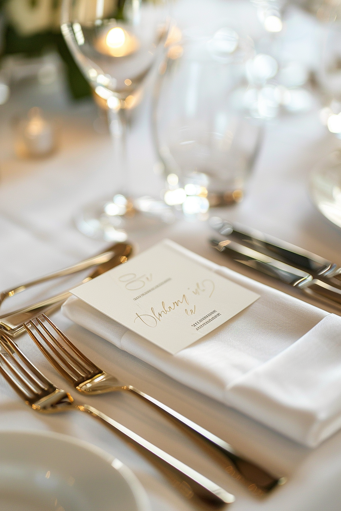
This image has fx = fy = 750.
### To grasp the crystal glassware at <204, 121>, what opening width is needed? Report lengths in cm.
7.7 centimeters.

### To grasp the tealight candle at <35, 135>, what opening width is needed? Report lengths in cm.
4.0 centimeters.

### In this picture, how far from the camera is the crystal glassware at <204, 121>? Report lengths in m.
0.542 meters.

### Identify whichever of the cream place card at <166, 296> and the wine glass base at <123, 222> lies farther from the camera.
The wine glass base.

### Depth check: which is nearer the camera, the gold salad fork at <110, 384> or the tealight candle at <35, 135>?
The gold salad fork.

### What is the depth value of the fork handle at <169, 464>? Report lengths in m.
0.344 meters.

